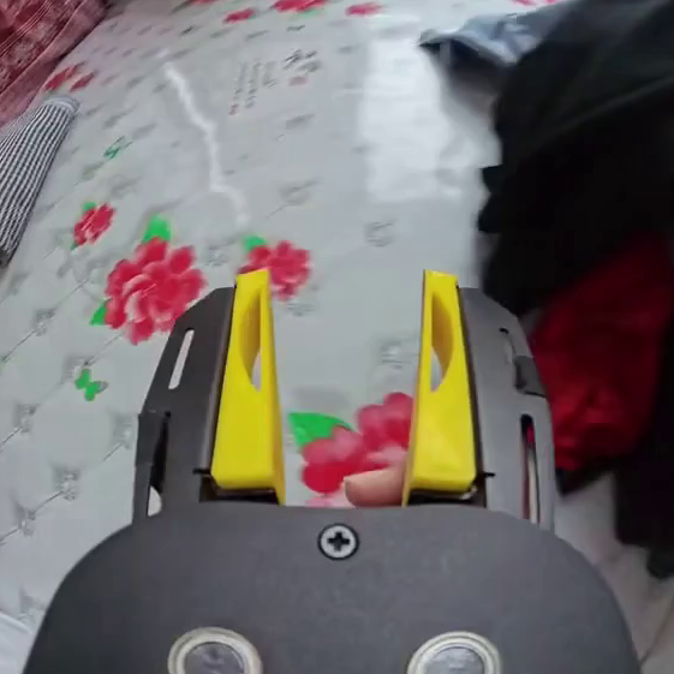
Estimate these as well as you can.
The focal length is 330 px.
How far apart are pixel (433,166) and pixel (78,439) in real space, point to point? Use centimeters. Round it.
59 cm.
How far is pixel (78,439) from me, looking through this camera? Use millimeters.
349 mm.
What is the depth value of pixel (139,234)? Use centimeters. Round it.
42 cm.
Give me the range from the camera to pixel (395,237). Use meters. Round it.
0.38 m.
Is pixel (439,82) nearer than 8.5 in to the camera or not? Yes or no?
No.
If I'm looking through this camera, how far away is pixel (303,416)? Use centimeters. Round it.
34 cm.
